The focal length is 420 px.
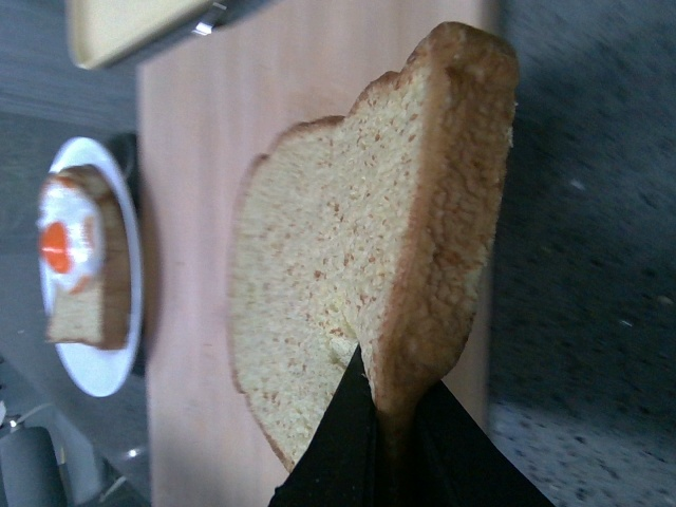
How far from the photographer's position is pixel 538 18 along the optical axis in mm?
133

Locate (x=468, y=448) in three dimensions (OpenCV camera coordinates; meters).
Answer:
(0.020, 0.030, 0.065)

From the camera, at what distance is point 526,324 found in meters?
0.142

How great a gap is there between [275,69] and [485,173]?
150 millimetres

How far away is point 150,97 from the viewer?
0.272 m

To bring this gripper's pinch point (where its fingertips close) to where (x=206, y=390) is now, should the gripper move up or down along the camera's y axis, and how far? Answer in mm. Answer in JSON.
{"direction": "down", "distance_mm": 55}

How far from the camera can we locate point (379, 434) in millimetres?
74

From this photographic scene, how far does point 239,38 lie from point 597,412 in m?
0.218

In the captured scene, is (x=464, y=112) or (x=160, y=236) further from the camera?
(x=160, y=236)

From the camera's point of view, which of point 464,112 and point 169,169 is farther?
point 169,169

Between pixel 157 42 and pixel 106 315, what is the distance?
19.1 cm

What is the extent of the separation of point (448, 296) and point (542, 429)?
100 millimetres

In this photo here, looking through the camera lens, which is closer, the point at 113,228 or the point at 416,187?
the point at 416,187

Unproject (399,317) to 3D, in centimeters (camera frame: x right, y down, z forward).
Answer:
(1.0, 1.0, 7.2)

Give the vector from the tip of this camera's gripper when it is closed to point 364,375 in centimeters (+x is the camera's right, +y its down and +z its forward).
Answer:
(-0.3, 0.0, -2.1)

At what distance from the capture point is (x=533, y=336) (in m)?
0.141

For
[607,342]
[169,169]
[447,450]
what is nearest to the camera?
[447,450]

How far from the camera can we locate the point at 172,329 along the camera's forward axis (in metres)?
0.270

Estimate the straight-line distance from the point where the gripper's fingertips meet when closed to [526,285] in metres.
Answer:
0.070

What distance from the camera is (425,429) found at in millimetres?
69

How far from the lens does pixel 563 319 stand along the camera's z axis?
135 millimetres

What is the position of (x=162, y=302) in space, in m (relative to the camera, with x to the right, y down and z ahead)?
(-0.117, 0.029, 0.278)

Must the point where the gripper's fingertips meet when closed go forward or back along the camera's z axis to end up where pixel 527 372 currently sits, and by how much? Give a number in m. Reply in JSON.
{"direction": "forward", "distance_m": 0.043}

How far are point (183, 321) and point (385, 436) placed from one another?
213 millimetres

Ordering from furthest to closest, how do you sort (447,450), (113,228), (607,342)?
(113,228) → (607,342) → (447,450)

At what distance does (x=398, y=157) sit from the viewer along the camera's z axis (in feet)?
0.266

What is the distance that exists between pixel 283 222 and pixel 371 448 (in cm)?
11.5
